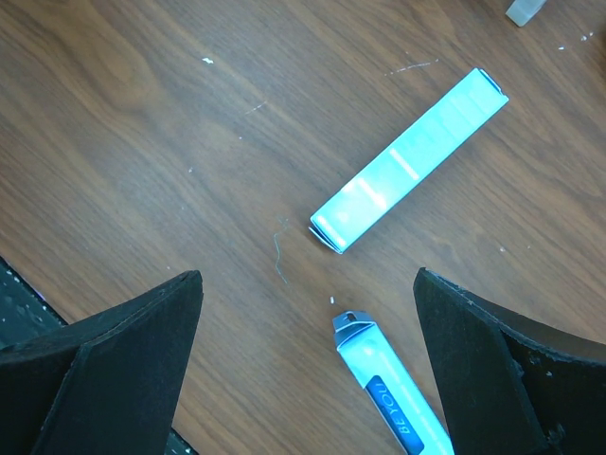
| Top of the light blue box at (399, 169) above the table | 3.8 cm. |
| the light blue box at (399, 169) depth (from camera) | 25.5 cm. |
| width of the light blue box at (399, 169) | 3.2 cm. |
